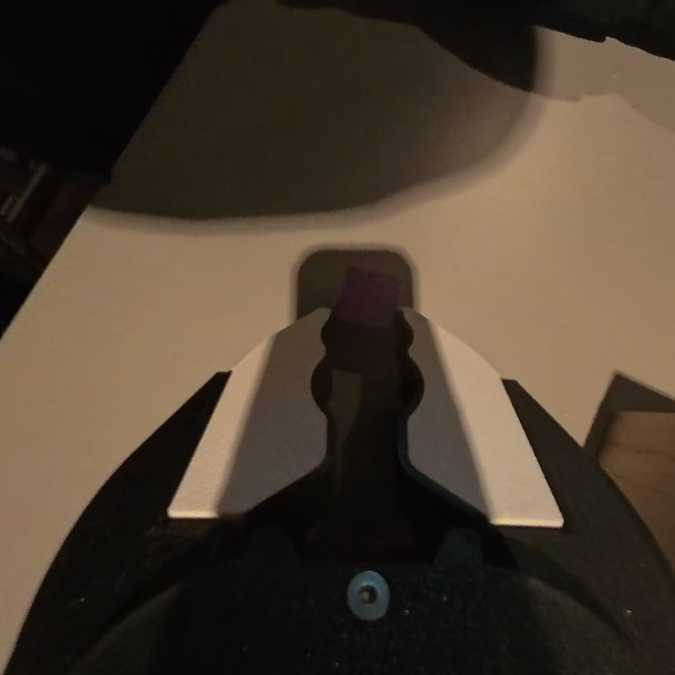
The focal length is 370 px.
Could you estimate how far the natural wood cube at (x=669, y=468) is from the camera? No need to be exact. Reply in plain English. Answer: Depth: 0.10 m.
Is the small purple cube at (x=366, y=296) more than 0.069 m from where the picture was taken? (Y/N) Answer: Y
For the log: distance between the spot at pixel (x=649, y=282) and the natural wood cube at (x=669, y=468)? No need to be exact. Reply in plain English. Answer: Roughly 0.08 m in a straight line.
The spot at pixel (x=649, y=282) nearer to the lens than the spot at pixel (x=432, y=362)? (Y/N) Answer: N
